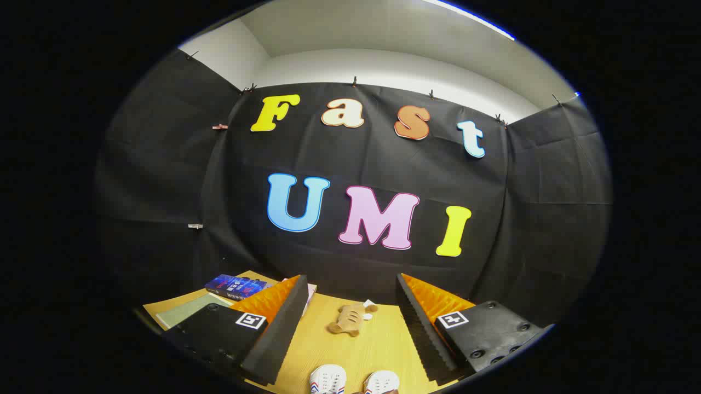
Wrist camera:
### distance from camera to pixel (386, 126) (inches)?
35.7 inches

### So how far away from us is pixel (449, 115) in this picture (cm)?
88.7 centimetres

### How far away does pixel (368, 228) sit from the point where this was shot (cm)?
86.1 centimetres

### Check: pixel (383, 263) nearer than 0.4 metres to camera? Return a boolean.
false

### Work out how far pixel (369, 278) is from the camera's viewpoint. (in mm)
844 millimetres

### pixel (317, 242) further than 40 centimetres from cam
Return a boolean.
true

